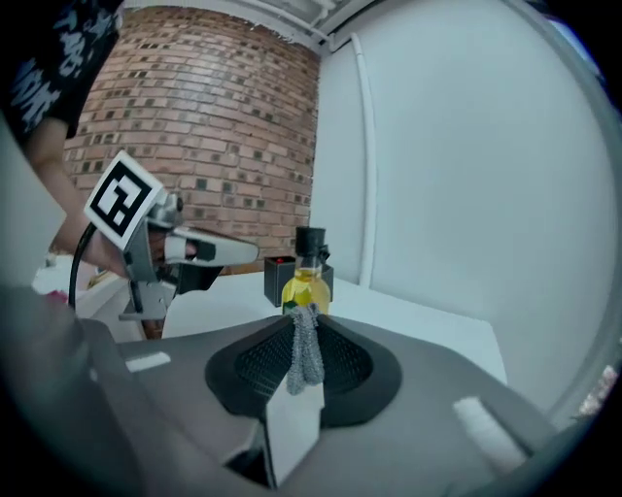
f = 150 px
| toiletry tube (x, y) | can't see any toiletry tube |
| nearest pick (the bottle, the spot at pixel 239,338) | spot at pixel 239,338 |
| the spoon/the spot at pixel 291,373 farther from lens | no spoon in this image |
